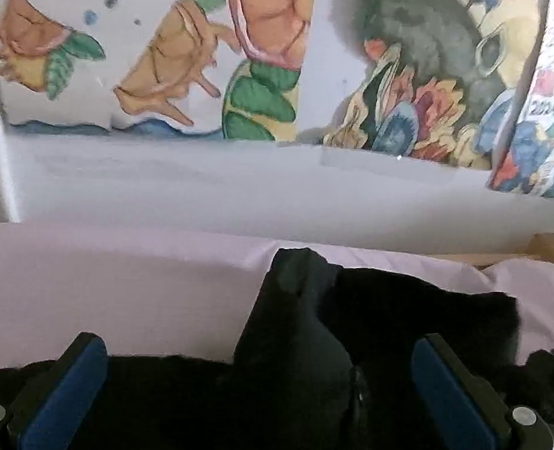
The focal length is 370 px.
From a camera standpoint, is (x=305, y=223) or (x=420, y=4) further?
(x=305, y=223)

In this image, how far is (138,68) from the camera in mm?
245

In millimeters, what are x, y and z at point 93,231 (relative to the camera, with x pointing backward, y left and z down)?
(-267, 149, 5)

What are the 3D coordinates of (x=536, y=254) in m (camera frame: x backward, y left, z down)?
(-0.444, -0.397, 0.042)

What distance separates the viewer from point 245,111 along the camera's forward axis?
0.292 meters

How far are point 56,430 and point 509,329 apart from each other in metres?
0.257

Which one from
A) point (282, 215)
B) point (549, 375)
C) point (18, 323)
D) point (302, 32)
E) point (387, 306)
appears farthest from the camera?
point (282, 215)

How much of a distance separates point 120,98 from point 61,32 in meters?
0.076

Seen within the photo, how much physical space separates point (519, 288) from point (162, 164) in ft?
1.308

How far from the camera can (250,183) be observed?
33.6cm

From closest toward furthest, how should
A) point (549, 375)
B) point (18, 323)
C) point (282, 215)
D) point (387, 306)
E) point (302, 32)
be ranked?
point (549, 375) < point (18, 323) < point (387, 306) < point (302, 32) < point (282, 215)

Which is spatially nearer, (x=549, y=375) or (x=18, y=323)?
(x=549, y=375)

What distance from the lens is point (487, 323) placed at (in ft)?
0.694

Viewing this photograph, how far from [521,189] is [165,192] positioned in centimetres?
46.9

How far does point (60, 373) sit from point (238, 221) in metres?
0.288

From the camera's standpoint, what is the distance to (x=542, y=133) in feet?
1.248

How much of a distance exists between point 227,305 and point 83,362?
0.169 metres

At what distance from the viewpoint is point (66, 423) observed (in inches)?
2.69

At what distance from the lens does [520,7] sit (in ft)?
0.895

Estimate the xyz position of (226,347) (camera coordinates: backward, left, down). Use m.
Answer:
(-0.220, 0.031, 0.078)

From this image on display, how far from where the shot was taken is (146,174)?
0.305 m

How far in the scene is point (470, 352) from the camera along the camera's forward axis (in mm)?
202

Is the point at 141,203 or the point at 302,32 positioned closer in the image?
the point at 302,32
